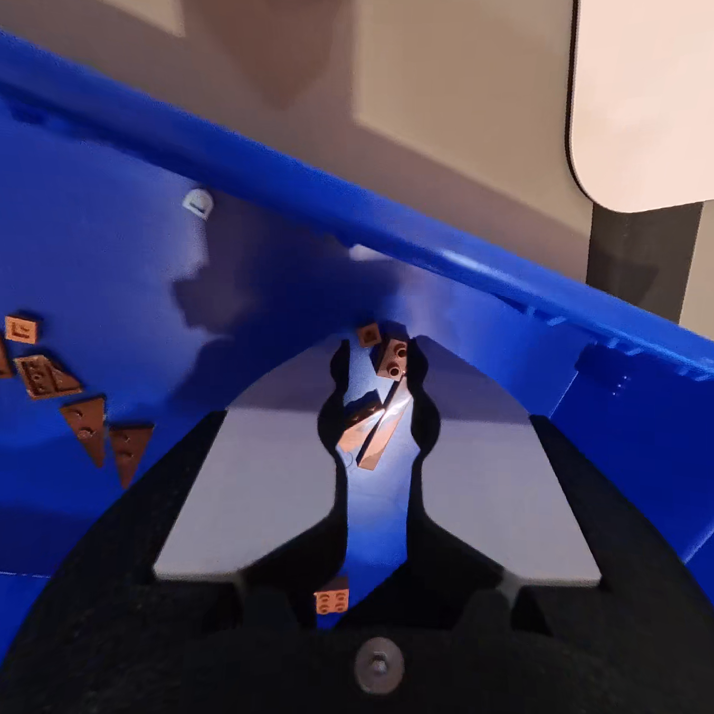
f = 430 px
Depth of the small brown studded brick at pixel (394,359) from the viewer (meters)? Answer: 0.164 meters
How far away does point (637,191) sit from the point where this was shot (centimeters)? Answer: 15.3 centimeters
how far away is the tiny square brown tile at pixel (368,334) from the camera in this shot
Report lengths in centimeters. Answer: 16.3 centimeters
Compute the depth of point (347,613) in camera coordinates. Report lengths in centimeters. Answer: 21.1 centimeters
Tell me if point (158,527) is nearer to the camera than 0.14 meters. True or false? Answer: true
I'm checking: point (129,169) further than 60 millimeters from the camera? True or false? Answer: true
